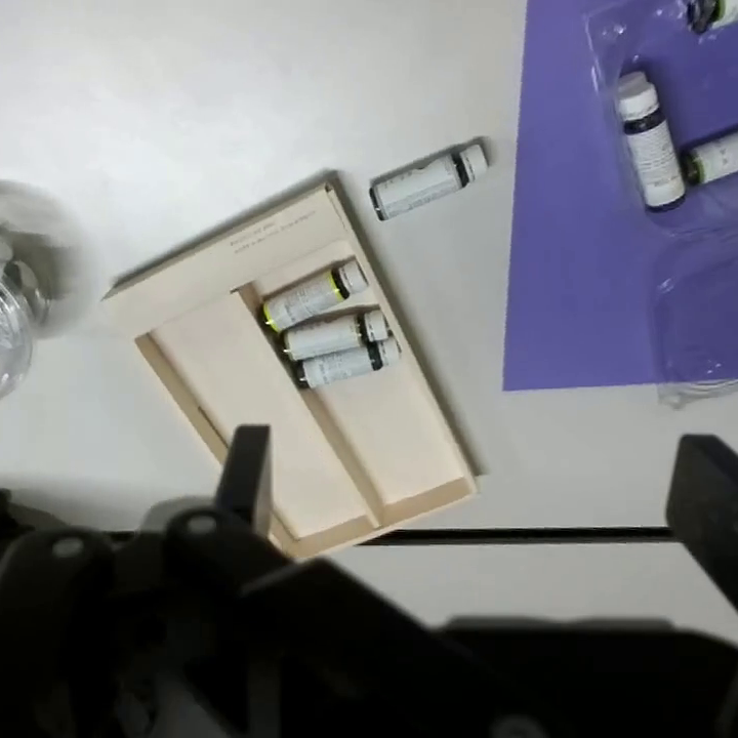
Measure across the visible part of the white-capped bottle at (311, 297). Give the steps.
True size ≈ 8.0 cm
Opposite edges: (263, 321), (362, 272)
Apparent size = √((362 - 263)² + (321 - 272)²) = 110 px
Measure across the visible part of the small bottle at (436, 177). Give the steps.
True size ≈ 8.0 cm
Opposite edges: (373, 206), (485, 156)
Apparent size = √((485 - 373)² + (206 - 156)²) = 123 px
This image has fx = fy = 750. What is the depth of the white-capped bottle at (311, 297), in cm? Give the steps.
Distance = focal length · true size / apparent size = 750 · 8.0 / 110 = 54.5 cm
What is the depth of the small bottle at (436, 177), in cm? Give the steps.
Distance = focal length · true size / apparent size = 750 · 8.0 / 123 = 48.8 cm
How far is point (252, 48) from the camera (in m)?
0.47
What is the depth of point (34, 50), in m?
0.47
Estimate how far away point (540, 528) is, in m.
0.68
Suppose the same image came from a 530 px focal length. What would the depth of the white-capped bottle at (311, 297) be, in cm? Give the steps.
Distance = focal length · true size / apparent size = 530 · 8.0 / 110 = 38.5 cm
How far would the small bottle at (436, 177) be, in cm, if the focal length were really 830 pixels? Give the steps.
Distance = focal length · true size / apparent size = 830 · 8.0 / 123 = 54.0 cm
